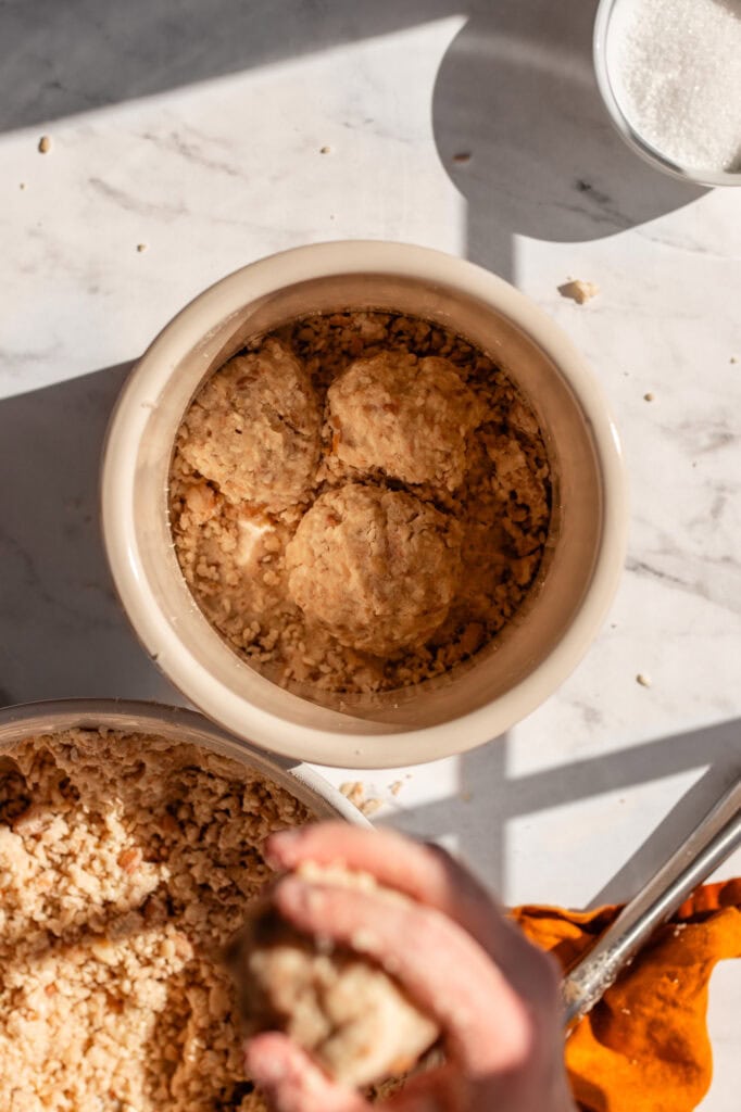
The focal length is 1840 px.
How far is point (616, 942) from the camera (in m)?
0.84
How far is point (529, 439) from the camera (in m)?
0.77
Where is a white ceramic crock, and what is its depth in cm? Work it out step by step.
Location: (516, 646)
Endpoints: (183, 313), (548, 695)
Size in pixels = √((548 − 183)² + (695 − 313)²) = 528 px
Actual size ≈ 20.9 cm
Depth = focal length × actual size / size in pixels = 1840 × 20.9 / 528 = 72.8 cm
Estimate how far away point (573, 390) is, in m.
0.73
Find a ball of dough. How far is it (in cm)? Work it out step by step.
Location: (327, 1001)
Endpoints: (234, 940), (416, 1061)
Size in pixels = √((416 − 234)² + (1061 − 940)²) = 219 px
Actual size ≈ 7.2 cm
Depth = focal length × actual size / size in pixels = 1840 × 7.2 / 219 = 60.5 cm
